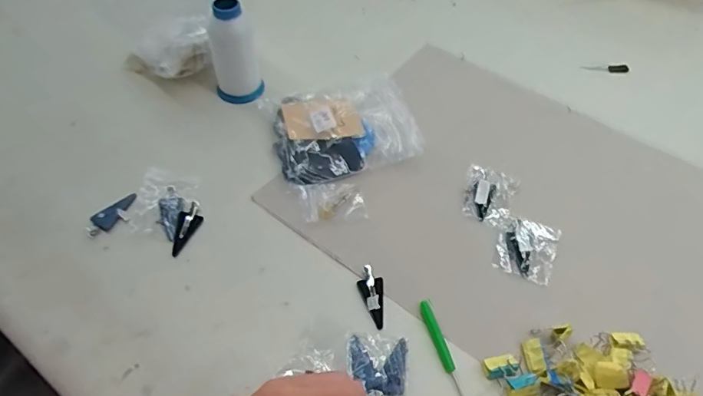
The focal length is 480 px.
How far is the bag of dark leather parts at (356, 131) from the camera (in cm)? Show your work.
Endpoints: (274, 149), (410, 110)
Real size ≈ 16.9 cm
Apparent size = √((410 − 274)² + (149 − 110)²) = 141 px
Depth = focal length × real size / apparent size = 480 × 16.9 / 141 = 57.5 cm
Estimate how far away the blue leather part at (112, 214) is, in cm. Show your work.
Endpoints: (91, 222), (136, 196)
Real size ≈ 5.5 cm
Apparent size = √((136 − 91)² + (222 − 196)²) = 52 px
Depth = focal length × real size / apparent size = 480 × 5.5 / 52 = 50.8 cm
